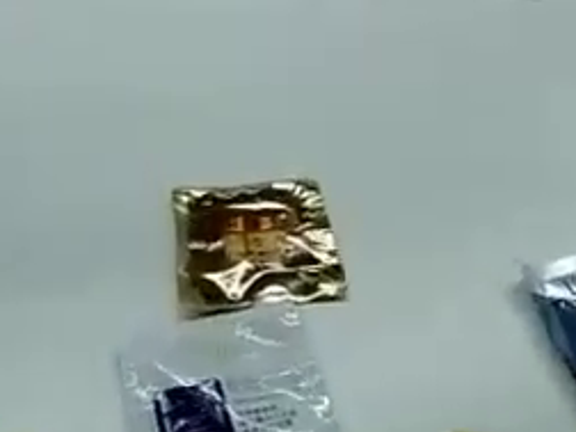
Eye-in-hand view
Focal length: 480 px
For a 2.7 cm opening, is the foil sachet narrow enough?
no
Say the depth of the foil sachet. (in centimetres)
Somewhere near 19.5 cm.
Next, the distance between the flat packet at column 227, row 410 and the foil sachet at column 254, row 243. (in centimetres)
Around 7.1 cm, point to point.
